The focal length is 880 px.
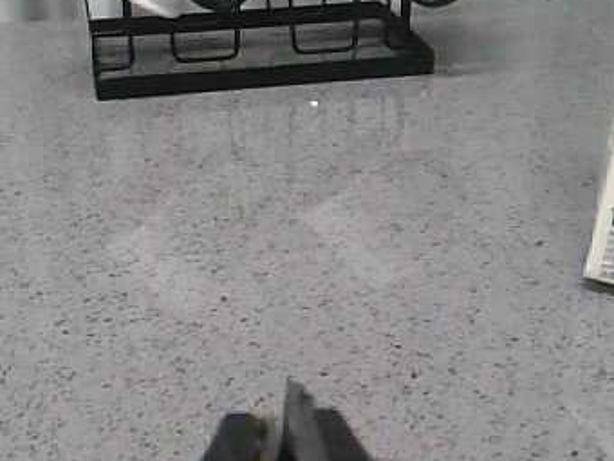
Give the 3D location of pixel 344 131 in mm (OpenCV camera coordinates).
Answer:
(22, -58, 521)

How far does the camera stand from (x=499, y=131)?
0.520 metres

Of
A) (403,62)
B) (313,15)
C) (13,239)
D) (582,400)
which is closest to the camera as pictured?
(582,400)

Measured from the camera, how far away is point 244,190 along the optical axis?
0.454 m

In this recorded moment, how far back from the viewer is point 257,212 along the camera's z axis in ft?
1.419

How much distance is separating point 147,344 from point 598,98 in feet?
1.153

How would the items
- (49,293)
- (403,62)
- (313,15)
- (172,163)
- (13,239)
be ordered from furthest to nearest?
(313,15) → (403,62) → (172,163) → (13,239) → (49,293)

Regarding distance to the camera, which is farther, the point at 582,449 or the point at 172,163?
the point at 172,163

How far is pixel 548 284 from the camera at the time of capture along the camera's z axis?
378 millimetres

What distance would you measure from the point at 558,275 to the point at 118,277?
19.0cm

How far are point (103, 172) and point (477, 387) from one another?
24.5cm

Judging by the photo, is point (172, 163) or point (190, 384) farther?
point (172, 163)

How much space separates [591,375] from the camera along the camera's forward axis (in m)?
0.326

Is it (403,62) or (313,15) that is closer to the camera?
(403,62)

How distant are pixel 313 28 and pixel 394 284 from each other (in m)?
0.356

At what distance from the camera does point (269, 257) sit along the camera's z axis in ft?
1.297

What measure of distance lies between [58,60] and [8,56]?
3.9 centimetres

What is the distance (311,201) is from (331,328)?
0.356 ft

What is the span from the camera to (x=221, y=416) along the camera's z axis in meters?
0.305

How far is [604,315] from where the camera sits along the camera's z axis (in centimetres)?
35.9

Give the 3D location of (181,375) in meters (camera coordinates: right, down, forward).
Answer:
(-0.046, 0.053, 0.324)

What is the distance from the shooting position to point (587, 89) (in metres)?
0.577

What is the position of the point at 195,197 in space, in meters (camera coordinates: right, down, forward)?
(-0.056, -0.016, 0.445)
